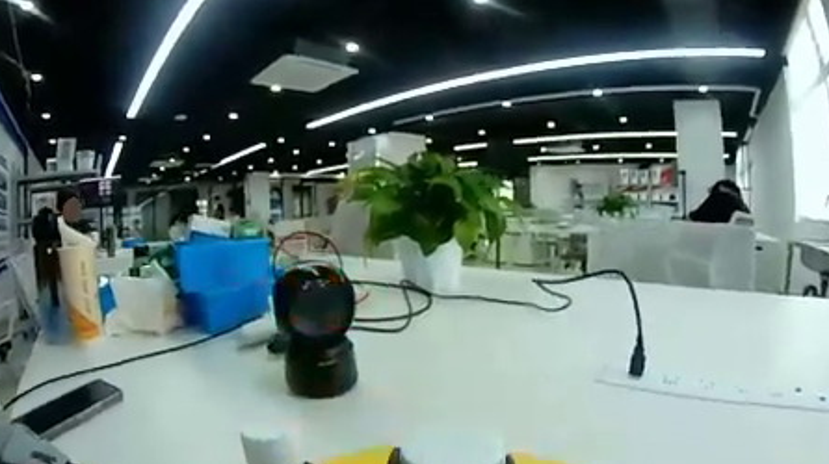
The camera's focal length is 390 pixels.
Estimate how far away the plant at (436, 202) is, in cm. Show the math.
True size ≈ 27.8 cm
Edges: (369, 209), (500, 197)
Size in the image = √((500 - 369)² + (209 - 197)²) = 132 px
Depth = focal length × true size / size in the image = 390 × 27.8 / 132 = 82.1 cm
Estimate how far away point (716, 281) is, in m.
0.87
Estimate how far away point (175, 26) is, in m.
2.13
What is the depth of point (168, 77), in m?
3.30
